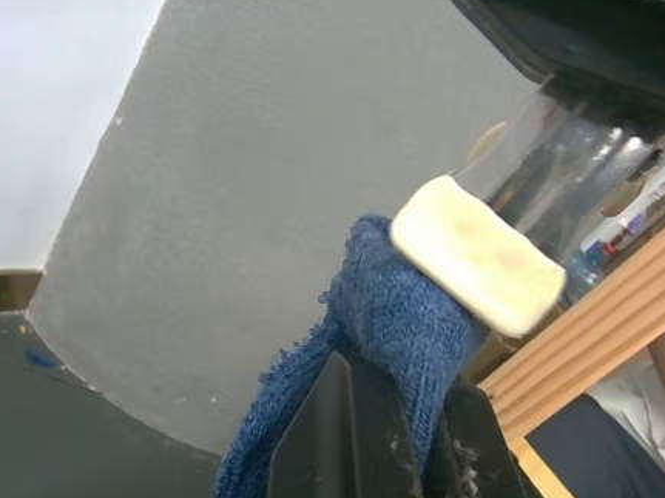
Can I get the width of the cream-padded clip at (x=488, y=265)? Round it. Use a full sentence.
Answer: The span of the cream-padded clip at (x=488, y=265) from edge to edge is 0.01 m.
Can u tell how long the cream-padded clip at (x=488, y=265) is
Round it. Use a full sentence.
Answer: The true length of the cream-padded clip at (x=488, y=265), not its pixel size, is 0.02 m.
